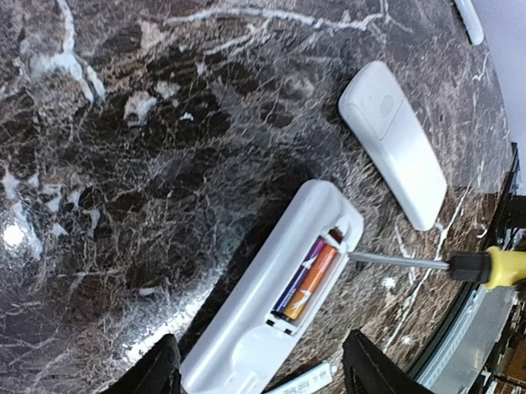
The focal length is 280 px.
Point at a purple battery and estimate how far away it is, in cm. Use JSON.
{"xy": [309, 260], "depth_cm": 13.6}
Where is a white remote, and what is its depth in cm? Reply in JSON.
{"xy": [375, 108], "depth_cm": 15.6}
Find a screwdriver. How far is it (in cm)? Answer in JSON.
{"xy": [494, 267], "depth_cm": 8.6}
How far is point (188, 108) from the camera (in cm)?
12.2
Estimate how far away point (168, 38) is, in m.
0.114
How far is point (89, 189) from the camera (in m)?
0.104
